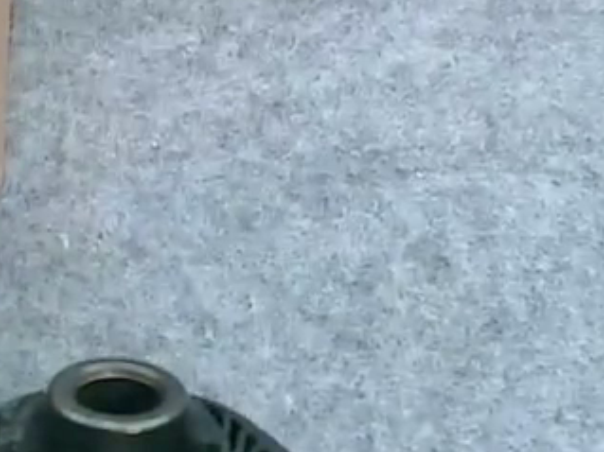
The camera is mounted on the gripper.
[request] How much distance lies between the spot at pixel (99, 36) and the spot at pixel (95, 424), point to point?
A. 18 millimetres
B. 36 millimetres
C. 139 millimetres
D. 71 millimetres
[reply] C.
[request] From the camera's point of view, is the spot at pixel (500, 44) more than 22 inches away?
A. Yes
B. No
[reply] B.
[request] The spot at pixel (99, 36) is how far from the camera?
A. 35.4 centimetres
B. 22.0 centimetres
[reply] B.
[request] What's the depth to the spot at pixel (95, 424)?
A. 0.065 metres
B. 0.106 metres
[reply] B.
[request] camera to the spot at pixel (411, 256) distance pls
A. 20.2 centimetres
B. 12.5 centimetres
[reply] A.
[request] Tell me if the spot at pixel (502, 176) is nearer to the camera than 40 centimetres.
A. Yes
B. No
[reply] A.
